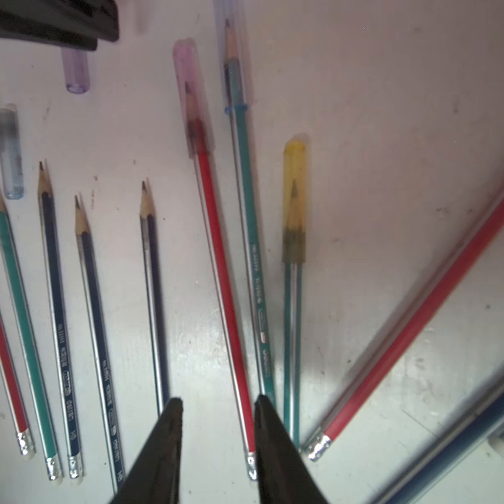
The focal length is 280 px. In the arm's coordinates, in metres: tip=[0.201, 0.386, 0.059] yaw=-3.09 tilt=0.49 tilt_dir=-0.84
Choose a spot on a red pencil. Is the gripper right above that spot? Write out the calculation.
Red pencil: at (459, 265)
Going straight down, the gripper lands at: (251, 353)
Error right in the image: about 0.079 m
Error up in the image: about 0.045 m
Image right, in the arm's axes = (cos(yaw), sin(yaw)) = (cos(-3.09), sin(-3.09)) = (-0.999, -0.052)
Image up, in the arm's axes = (-sin(yaw), cos(yaw)) = (0.052, -0.999)
Move = error right * image right + error up * image up = 0.079 * (-0.999, -0.052) + 0.045 * (0.052, -0.999) = (-0.077, -0.049) m
Target = tip + move = (0.201, 0.386) + (-0.077, -0.049) = (0.124, 0.337) m
Length of the move = sqrt((-0.077)^2 + (-0.049)^2) = 0.091 m
Lined up (within 0.02 m)? 0.091 >= 0.02, so no
